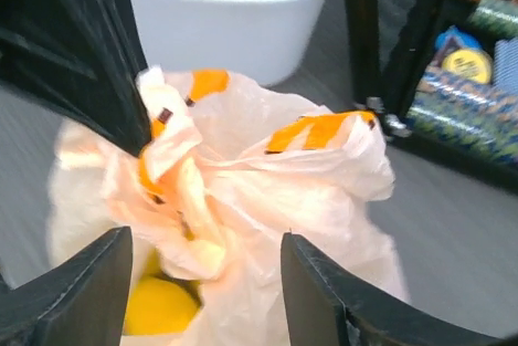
Should the hand be moved left or right to match up with the plastic bag near (x=259, y=167)?
1: left
2: right
Answer: 2: right
What's the along-axis gap between the gripper tips and the plastic bag near (x=259, y=167)?
1: 36.0 centimetres
2: 18.6 centimetres
3: 5.0 centimetres
4: 9.6 centimetres
Answer: 3: 5.0 centimetres
